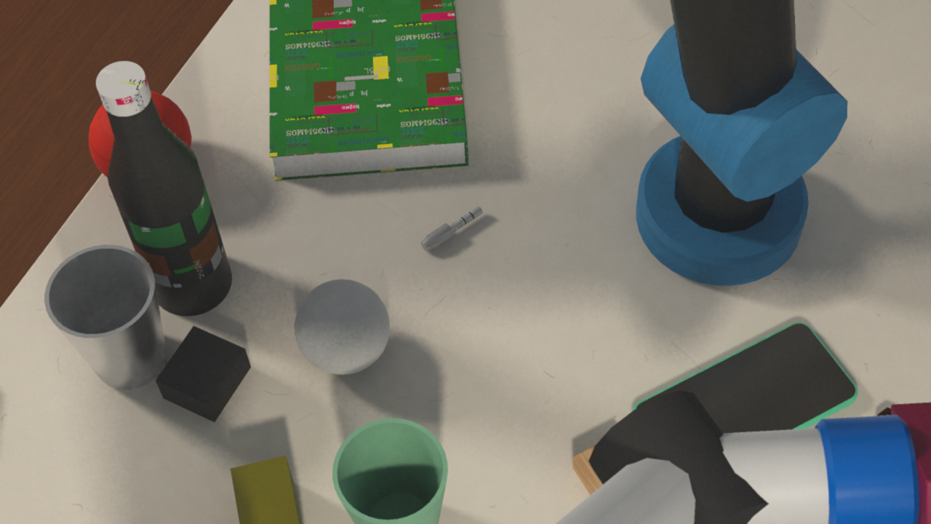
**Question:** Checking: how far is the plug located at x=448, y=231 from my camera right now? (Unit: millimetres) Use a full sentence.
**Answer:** The scene depth at the plug located at x=448, y=231 is 1083 mm.

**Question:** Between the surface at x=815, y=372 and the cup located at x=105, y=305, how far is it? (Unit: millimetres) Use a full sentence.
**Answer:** Measured in 3D, the distance from the cup located at x=105, y=305 to the surface at x=815, y=372 is 502 mm.

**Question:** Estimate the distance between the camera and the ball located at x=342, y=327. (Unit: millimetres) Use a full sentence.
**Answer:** The ball located at x=342, y=327 sits 982 mm from the camera.

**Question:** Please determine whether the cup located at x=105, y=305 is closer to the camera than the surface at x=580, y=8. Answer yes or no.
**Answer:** Yes.

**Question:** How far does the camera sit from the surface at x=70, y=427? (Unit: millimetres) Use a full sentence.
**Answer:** The distance from the camera to the surface at x=70, y=427 is 1016 mm.

